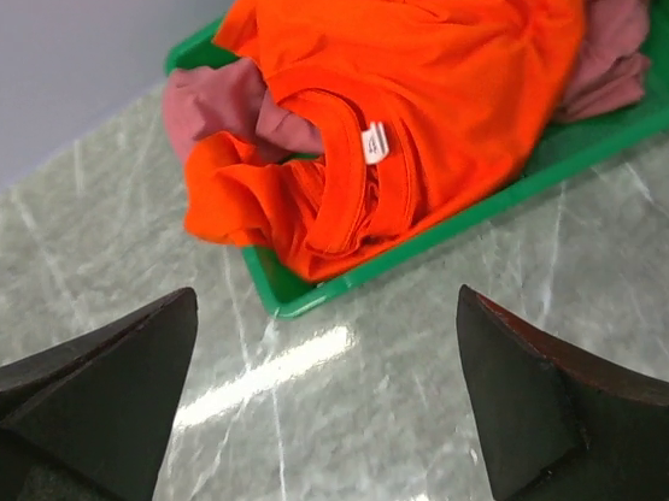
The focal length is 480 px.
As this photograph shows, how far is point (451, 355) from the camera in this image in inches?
14.38

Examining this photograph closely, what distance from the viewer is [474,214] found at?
1.020ft

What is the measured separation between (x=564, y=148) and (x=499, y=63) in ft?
0.304

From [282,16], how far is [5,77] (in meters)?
0.240

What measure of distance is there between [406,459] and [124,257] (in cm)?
31.2

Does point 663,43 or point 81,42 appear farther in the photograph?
point 81,42

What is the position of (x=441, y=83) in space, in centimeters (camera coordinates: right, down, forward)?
(7.2, -11.2, 31.4)

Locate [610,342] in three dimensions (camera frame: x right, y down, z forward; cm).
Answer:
(19.9, 6.6, 33.7)

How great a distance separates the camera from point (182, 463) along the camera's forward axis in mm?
417

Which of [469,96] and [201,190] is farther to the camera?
[201,190]

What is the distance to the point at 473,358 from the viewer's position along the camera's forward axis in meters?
0.130

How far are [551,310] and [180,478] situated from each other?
34.0 cm

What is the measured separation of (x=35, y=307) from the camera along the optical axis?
1.565 ft

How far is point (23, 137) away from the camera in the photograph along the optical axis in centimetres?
45.7

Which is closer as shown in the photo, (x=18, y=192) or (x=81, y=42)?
(x=81, y=42)

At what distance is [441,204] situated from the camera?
1.072ft

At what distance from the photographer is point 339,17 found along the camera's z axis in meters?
0.331

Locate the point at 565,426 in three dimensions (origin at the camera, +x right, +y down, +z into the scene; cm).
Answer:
(3.8, 2.9, 7.6)

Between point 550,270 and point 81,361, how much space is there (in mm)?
336

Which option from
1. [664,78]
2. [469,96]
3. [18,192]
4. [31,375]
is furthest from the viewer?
[18,192]

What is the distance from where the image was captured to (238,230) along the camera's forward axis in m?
0.351

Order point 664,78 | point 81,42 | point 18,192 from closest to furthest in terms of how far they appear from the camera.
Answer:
point 664,78 → point 81,42 → point 18,192
